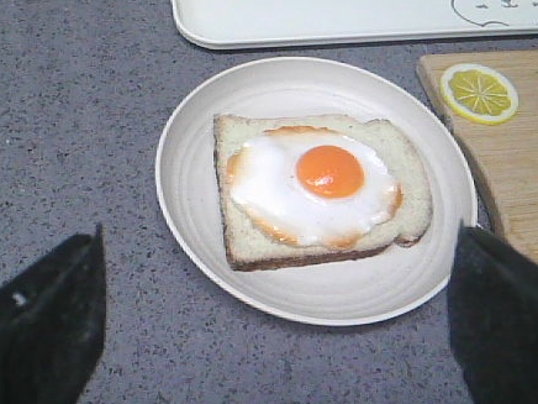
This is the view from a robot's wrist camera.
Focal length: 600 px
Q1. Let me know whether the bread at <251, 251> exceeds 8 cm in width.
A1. Yes.

